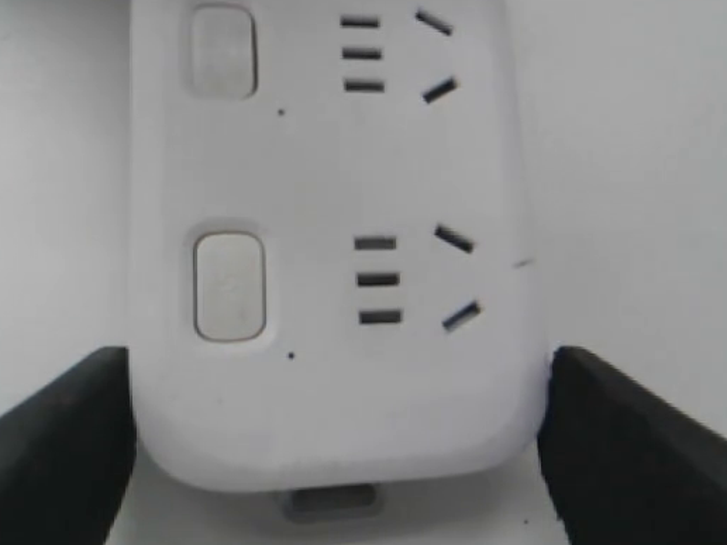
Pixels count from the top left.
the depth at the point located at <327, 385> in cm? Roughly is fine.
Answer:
11 centimetres
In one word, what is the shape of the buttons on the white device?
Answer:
Rectangular
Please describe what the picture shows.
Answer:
The picture shows a white power strip with two visible sets of socket slots and two buttons, lying on a pale surface between two dark gripper fingers.
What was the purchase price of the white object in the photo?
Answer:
The purchase price cannot be determined from the photo.
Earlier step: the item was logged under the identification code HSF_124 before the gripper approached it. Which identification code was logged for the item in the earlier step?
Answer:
The identification code logged for the item was HSF_124.
